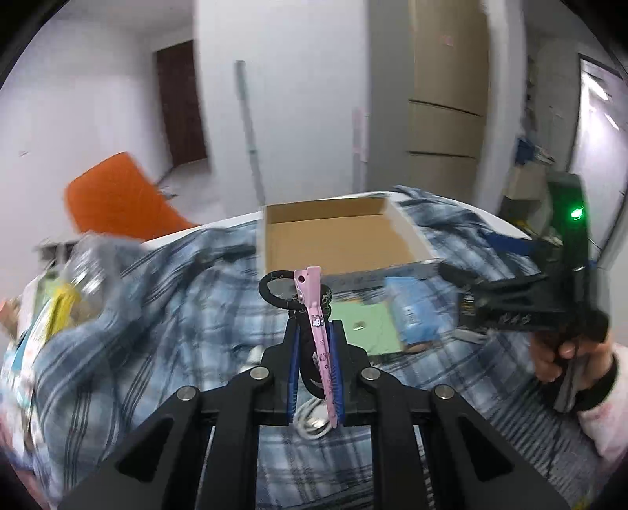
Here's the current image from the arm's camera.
The pink hair clip at (320, 326) or the point at (258, 158): which one is farther away from the camera?
The point at (258, 158).

What is the distance between the camera and the point at (134, 119)?
198.4 centimeters.

I want the one farther from the camera, the point at (427, 314) or the point at (148, 174).
The point at (148, 174).

I'd like the distance from the camera to the point at (113, 296).
20.7 centimeters.

What's the depth to the point at (157, 334)?
25.6 centimeters.

Give me the depth of the point at (123, 236).
64.6 centimeters.

